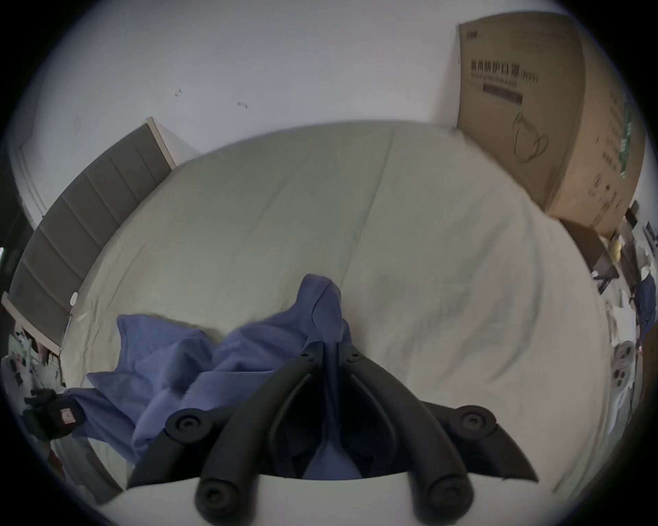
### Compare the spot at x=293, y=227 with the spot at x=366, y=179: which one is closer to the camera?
the spot at x=293, y=227

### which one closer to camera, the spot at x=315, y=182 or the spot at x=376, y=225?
the spot at x=376, y=225

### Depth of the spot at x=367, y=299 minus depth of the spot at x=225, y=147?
-54.8 cm

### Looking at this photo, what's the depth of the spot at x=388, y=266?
20.7 cm

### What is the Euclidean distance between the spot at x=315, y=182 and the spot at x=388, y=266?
22.0 cm

